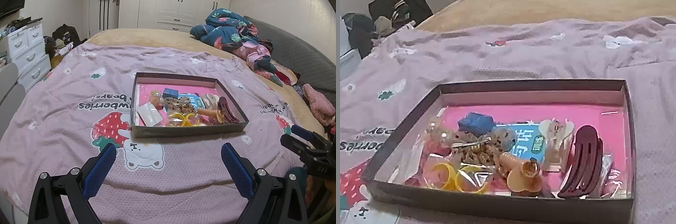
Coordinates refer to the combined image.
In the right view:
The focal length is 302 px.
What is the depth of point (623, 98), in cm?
42.3
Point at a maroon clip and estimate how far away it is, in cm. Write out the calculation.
Location: (582, 161)
Edge pixels: (570, 160), (602, 169)
Apparent size = √((602 - 570)² + (169 - 160)²) = 33 px
Real size ≈ 3.5 cm
Distance = focal length · real size / apparent size = 302 · 3.5 / 33 = 32.0 cm
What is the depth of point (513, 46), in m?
0.64
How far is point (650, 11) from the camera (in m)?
0.86
